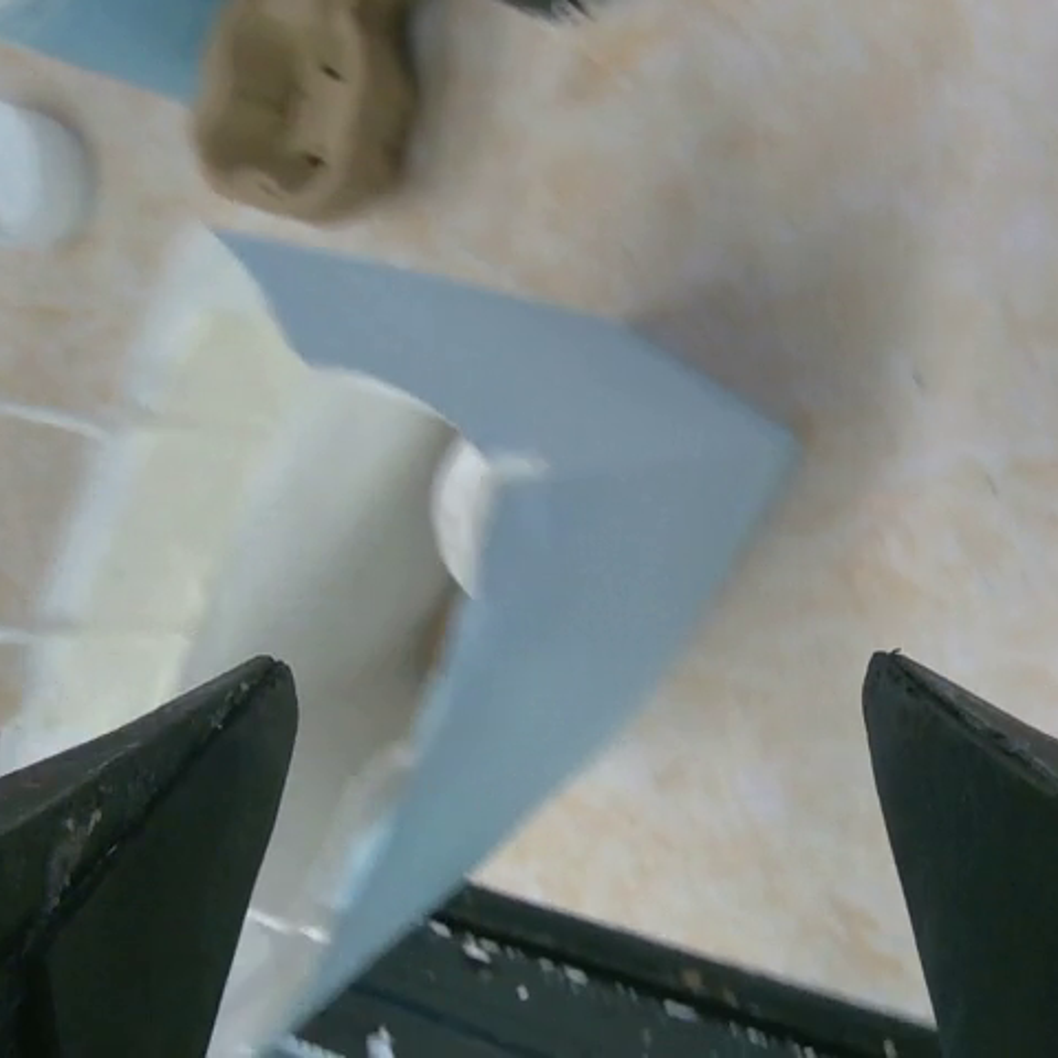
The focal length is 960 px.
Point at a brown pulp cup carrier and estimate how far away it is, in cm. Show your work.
Pixel: (309, 89)
Endpoints: (195, 110), (413, 110)
Size in pixels = 413 − 195 = 218 px
Physical size ≈ 11.5 cm
Depth = focal length × physical size / size in pixels = 960 × 11.5 / 218 = 50.6 cm
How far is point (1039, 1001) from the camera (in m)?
0.091
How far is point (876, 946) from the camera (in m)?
0.461
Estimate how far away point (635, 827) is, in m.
0.510
